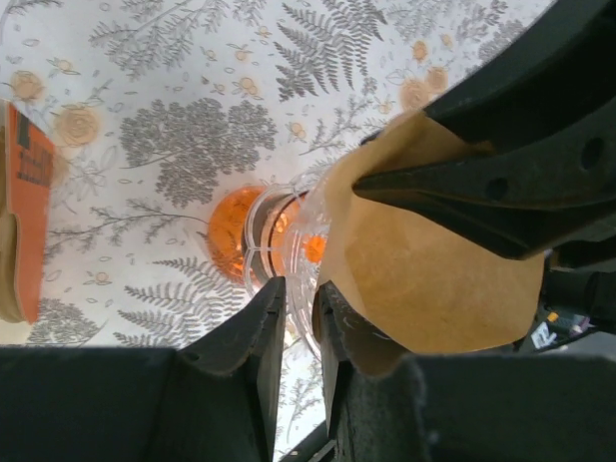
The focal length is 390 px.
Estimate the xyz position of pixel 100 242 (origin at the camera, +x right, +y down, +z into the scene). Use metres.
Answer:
(-0.161, 0.009, 0.298)

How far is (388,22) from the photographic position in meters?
0.415

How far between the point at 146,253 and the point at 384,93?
0.946ft

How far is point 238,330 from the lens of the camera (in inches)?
3.60

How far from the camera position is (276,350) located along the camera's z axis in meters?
0.123

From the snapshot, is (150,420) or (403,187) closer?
(150,420)

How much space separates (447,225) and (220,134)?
0.230 metres

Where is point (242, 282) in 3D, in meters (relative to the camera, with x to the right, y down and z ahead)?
(-0.059, 0.047, 0.351)

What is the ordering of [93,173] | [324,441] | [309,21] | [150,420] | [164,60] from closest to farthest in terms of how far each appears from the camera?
[150,420] < [93,173] < [164,60] < [309,21] < [324,441]

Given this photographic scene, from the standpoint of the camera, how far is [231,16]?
1.109ft

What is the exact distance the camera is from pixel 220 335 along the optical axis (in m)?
0.088

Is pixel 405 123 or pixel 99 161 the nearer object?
pixel 405 123

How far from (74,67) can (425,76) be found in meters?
0.347

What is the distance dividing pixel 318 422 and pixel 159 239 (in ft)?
0.800

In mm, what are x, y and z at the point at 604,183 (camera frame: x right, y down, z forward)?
(63, -10, 82)

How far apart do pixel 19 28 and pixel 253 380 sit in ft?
1.058

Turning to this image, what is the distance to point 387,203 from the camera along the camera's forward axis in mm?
173

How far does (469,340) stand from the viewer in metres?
0.171

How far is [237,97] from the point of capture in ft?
1.126

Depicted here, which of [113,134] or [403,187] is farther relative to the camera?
[113,134]

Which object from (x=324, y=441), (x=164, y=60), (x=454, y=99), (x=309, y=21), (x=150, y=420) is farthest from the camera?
(x=324, y=441)

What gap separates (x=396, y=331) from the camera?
0.165 meters

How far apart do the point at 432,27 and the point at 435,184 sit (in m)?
0.383
